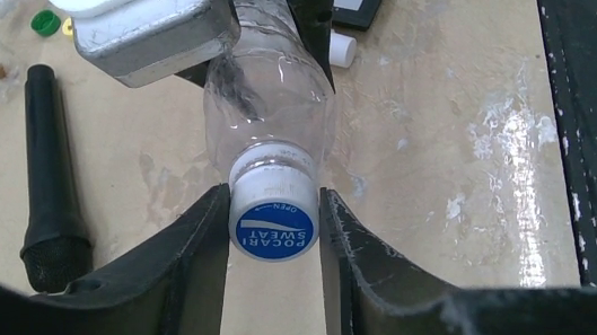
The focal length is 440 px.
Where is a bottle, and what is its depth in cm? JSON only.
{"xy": [270, 112], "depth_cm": 16.4}
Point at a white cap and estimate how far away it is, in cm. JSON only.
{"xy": [274, 196], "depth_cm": 13.8}
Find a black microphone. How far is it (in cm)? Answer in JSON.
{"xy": [56, 254], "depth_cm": 33.0}
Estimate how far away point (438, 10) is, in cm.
37.6
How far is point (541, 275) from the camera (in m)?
0.276
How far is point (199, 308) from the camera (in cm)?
9.9
